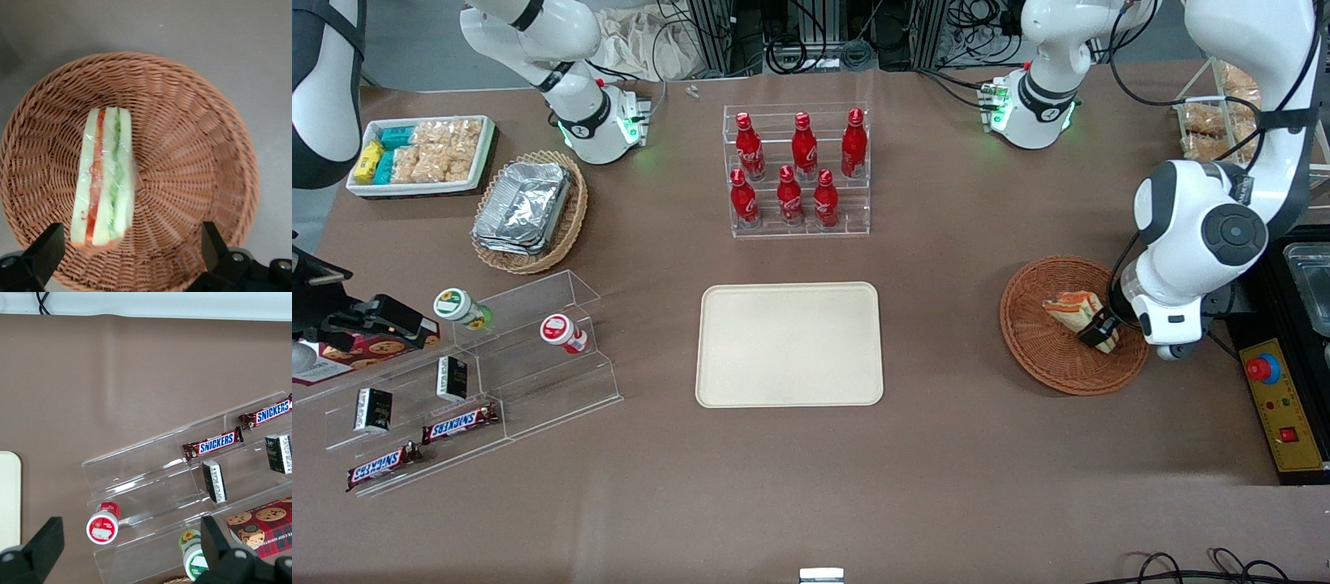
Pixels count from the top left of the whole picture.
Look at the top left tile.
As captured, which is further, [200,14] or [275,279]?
[200,14]

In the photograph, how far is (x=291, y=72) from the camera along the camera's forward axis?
0.274 metres

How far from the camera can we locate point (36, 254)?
0.377ft

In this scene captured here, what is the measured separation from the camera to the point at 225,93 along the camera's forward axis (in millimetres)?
288

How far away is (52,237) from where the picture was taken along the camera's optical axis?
0.433 ft

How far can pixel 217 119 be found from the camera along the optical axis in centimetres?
24.8

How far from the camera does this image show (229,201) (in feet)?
0.887

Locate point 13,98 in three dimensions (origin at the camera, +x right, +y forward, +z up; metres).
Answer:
(-0.173, 0.324, 0.062)

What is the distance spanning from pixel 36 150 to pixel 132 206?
149 mm

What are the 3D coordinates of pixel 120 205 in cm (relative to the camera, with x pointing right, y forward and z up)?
(-2.2, 21.4, -5.4)

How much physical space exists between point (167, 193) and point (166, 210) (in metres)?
0.023

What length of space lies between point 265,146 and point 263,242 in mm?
133

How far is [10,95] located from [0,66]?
0.039 metres

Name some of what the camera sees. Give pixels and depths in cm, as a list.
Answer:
- sandwich (104, 177): 22.3 cm
- basket (200, 152): 28.6 cm

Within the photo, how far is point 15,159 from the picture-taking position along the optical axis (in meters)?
0.283

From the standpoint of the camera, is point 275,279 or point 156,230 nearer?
point 275,279

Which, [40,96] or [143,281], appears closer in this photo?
[40,96]

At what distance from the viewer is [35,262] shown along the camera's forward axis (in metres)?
0.114
